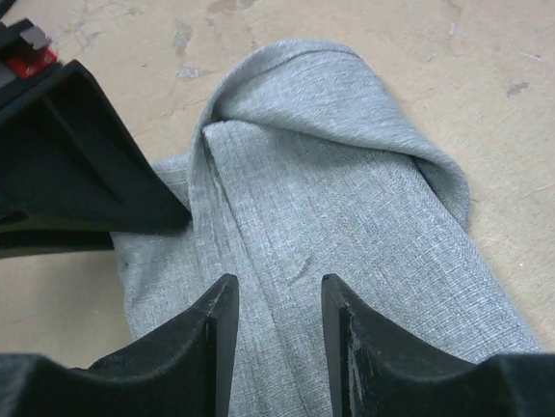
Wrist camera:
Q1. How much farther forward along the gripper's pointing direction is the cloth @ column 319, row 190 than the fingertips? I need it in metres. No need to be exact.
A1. 0.06

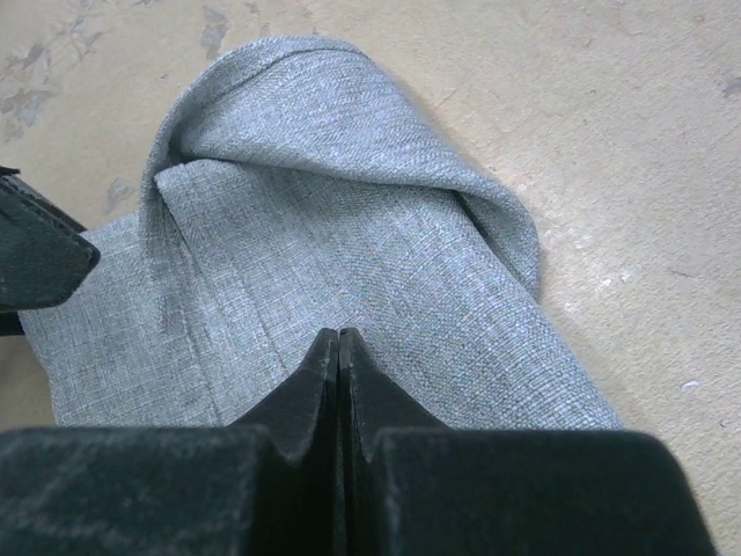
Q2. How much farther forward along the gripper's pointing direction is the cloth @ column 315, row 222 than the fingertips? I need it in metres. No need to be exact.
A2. 0.03

